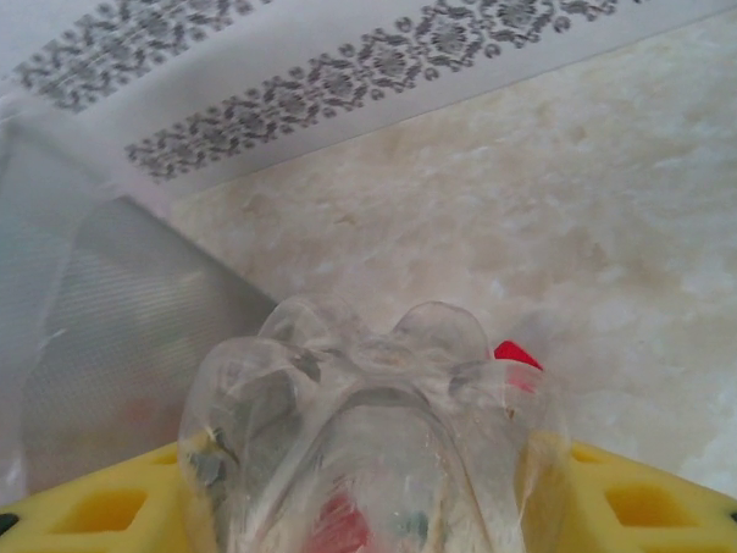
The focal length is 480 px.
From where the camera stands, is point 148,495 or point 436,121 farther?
point 436,121

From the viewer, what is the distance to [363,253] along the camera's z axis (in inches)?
17.97

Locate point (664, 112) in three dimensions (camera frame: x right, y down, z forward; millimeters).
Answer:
(223, -123, 358)

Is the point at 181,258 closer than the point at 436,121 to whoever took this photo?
Yes

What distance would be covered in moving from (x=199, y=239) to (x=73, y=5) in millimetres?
274

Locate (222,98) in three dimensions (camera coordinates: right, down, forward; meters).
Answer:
(-0.157, -0.191, 0.516)

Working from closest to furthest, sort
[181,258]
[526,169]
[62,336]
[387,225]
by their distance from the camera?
1. [62,336]
2. [181,258]
3. [526,169]
4. [387,225]

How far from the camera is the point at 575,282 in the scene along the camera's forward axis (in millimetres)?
336

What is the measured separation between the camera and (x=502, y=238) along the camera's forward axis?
384 millimetres

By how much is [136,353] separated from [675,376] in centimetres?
31.2

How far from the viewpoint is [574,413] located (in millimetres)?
300

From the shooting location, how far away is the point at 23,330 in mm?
212

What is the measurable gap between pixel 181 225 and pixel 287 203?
7.70 inches

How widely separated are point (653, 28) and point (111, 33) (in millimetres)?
485

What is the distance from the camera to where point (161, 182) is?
665 mm

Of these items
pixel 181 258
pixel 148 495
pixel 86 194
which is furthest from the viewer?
pixel 181 258

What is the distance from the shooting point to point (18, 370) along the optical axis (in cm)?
21.3

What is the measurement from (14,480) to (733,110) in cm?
48.7

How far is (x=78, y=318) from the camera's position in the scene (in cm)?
23.7

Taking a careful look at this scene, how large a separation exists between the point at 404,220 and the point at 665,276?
0.717 ft

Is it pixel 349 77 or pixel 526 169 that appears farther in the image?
pixel 349 77

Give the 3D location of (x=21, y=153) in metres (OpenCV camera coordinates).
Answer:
(-0.162, -0.057, 0.223)

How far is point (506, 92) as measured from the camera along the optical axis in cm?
45.1
